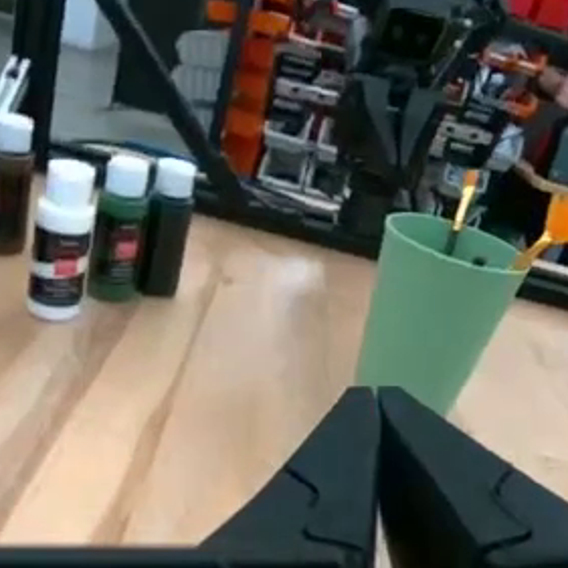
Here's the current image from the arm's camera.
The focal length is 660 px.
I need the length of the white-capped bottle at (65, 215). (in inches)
4.0

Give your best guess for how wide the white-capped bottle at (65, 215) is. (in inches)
1.2

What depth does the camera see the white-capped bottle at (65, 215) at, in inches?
15.5

